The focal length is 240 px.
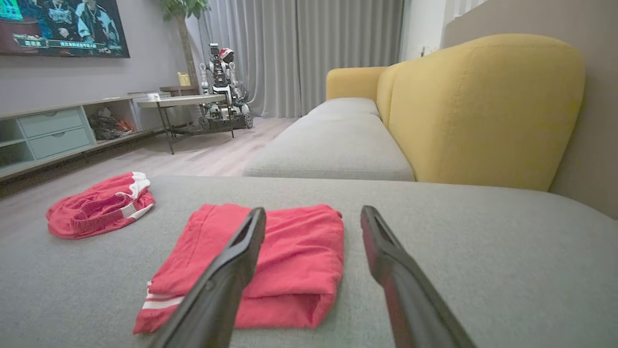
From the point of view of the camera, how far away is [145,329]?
234mm

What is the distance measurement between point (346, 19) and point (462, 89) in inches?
135.67

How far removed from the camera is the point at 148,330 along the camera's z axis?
0.235 m

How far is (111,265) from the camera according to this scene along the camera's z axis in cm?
31.7

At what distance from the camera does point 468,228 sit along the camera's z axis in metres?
0.348

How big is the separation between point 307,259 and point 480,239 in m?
0.246

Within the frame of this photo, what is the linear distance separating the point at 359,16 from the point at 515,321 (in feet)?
12.887

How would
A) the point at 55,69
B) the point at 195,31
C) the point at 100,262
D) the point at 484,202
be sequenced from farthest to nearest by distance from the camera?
the point at 195,31 > the point at 55,69 > the point at 484,202 > the point at 100,262

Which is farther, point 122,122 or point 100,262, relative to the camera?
point 122,122

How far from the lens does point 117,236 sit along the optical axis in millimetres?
368

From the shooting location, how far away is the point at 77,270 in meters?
0.312

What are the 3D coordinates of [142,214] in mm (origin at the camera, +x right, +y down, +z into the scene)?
(-297, 38, 422)

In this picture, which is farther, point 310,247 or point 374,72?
point 374,72

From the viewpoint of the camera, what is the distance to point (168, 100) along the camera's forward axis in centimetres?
200.9

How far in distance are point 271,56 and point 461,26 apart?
299.8 centimetres

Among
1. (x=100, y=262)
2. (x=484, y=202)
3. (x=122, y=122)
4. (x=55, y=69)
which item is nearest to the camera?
(x=100, y=262)

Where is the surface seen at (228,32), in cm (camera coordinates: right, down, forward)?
(-123.6, -247.0, 361.0)

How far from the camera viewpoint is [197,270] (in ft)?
0.904

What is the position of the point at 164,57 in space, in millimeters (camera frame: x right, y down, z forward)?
(-1849, -1741, 2999)

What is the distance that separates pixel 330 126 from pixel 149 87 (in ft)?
9.086

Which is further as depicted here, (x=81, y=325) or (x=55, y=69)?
(x=55, y=69)

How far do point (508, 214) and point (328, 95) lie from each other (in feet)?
9.115

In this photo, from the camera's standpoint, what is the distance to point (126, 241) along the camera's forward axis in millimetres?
358
